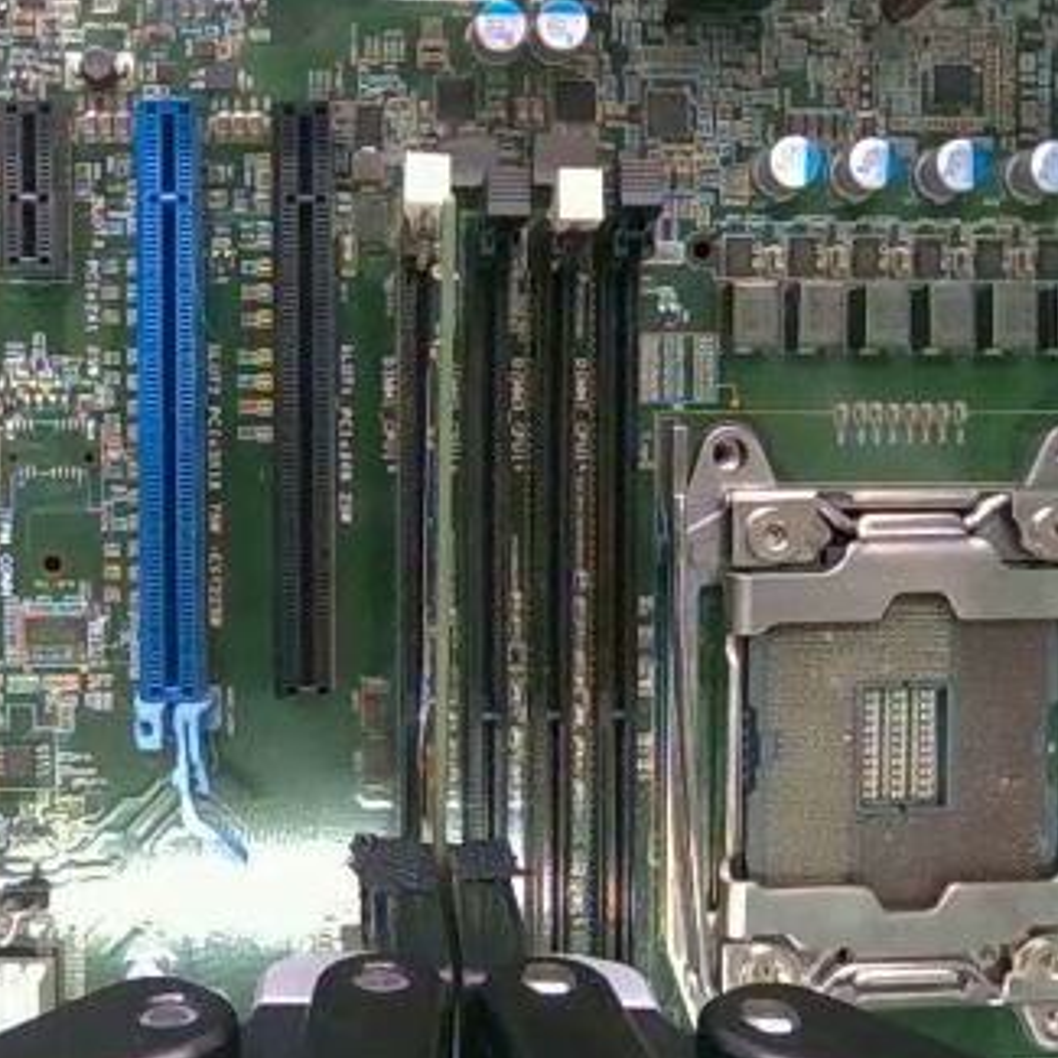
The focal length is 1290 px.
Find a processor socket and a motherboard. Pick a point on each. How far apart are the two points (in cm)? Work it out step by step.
Processor socket: at (896, 734), depth ≈ 20.6 cm
Motherboard: at (174, 392), depth ≈ 19.6 cm
Offset across the image ≈ 12.7 cm
Depth offset = 20.6 - 19.6 = 1.0 cm
Distance = √(offset across the image² + depth offset²) = √(12.7² + 1.0²) = 12.7 cm
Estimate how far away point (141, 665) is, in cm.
19.6
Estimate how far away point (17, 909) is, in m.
0.204
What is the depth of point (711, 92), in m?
0.204
